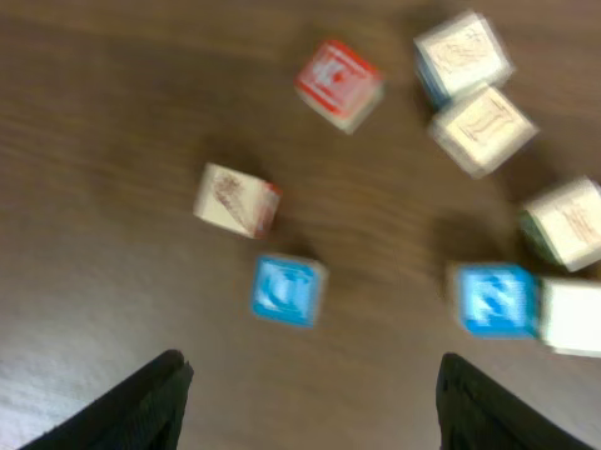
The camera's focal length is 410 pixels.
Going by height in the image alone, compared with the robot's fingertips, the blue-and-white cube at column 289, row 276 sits higher.
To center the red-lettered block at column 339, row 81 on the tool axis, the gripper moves 14 millimetres right and 51 millimetres up.
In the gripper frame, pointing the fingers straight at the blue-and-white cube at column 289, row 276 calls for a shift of 11 millimetres left and 40 millimetres down.
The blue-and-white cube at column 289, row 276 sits 114 millimetres from the gripper's fingertips.
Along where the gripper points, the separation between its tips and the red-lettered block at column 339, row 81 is 144 millimetres.
